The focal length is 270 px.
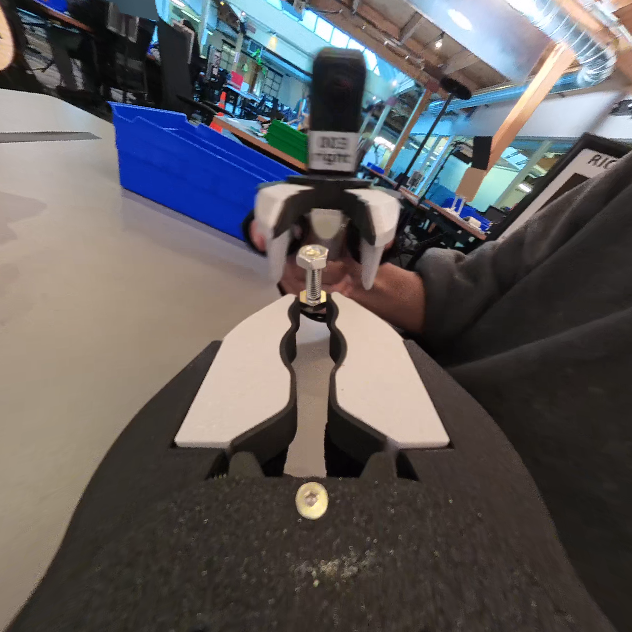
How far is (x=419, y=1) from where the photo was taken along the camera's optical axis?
3.055 m

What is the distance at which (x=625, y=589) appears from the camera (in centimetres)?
16.0

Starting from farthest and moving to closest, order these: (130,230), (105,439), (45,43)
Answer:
(45,43) > (130,230) > (105,439)

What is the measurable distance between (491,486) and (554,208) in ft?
1.288

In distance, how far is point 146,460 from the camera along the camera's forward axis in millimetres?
59

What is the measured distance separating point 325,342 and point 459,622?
0.285 m

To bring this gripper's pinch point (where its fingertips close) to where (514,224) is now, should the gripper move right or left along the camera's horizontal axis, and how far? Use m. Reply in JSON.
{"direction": "right", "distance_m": 0.505}

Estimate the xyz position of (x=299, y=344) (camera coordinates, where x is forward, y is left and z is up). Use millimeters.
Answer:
(299, 18, -32)

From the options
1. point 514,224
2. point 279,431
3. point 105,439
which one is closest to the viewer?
point 279,431

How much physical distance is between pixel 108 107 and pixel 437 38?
5430 mm

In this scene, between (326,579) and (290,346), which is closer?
(326,579)

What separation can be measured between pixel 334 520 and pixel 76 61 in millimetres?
4644

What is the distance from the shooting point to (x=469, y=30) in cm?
313.2

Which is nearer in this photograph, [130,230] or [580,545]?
[580,545]

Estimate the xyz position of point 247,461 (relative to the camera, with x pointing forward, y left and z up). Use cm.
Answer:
(5.8, 1.5, -3.2)

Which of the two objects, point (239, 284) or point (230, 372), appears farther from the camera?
point (239, 284)

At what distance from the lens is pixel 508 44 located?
316.8 cm

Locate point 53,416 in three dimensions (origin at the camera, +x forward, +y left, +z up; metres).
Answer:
(0.152, 0.151, -0.058)

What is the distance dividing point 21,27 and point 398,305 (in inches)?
137.72

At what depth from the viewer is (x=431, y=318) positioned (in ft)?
1.237

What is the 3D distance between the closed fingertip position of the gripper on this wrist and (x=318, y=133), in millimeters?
156

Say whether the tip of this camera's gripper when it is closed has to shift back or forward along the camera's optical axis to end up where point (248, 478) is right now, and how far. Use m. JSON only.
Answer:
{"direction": "back", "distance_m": 0.091}

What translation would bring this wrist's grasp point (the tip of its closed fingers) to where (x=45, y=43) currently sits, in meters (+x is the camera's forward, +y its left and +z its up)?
(3.337, 3.544, 3.566)

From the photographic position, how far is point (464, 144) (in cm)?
250.5

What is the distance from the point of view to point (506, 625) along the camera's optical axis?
0.119 ft

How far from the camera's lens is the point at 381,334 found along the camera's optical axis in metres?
0.097

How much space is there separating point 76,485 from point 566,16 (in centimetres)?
470.1
